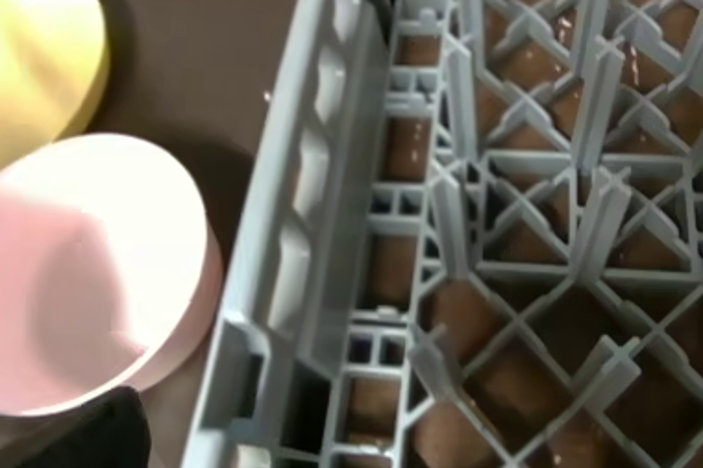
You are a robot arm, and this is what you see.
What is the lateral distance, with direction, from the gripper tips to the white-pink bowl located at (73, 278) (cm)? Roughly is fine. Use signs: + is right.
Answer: -17
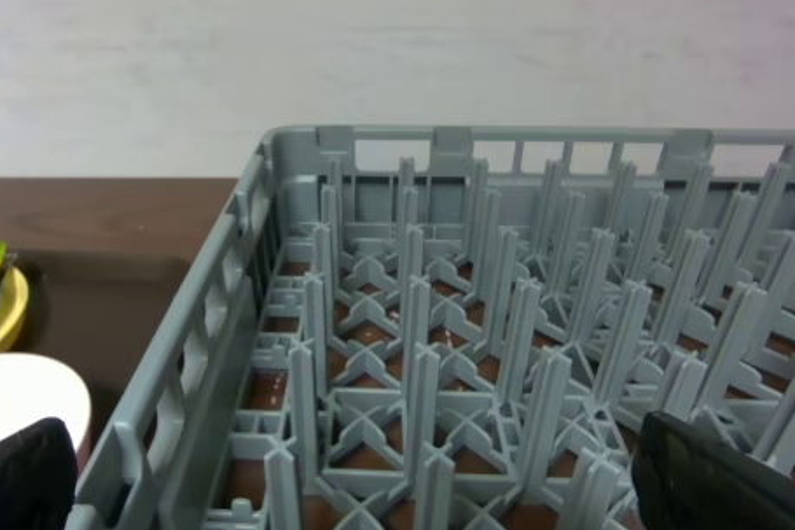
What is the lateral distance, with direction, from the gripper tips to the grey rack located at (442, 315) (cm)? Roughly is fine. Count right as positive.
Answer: +7
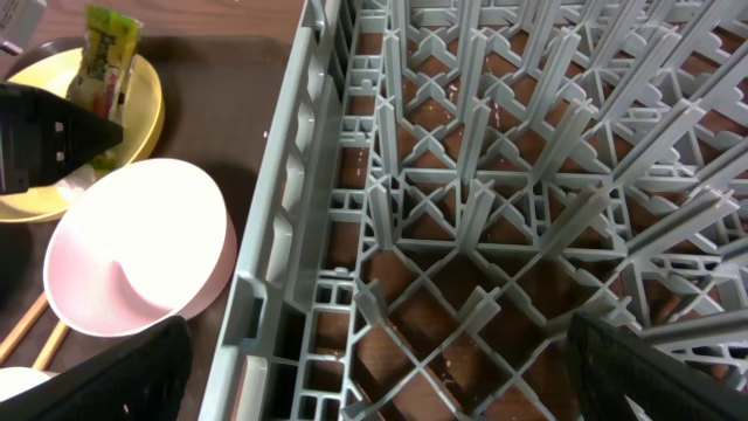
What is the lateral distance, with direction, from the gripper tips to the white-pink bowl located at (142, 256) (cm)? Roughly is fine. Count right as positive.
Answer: -17
